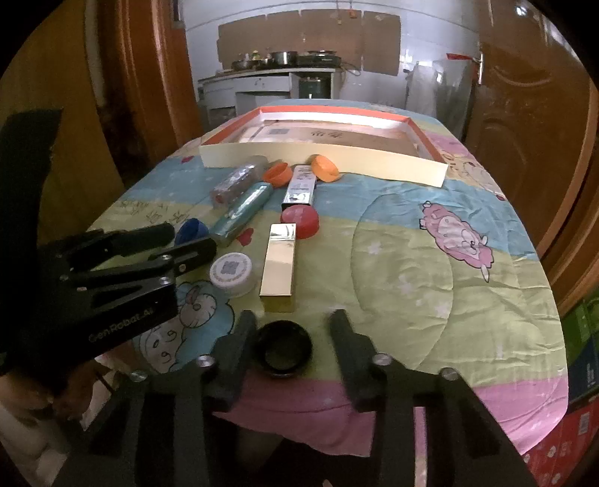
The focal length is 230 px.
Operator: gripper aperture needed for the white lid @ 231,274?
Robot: Approx. 2.7 cm
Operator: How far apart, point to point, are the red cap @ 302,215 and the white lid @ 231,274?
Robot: Approx. 7.0 cm
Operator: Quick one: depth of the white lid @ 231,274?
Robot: Approx. 13.9 cm
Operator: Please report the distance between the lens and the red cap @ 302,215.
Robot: Approx. 17.3 cm
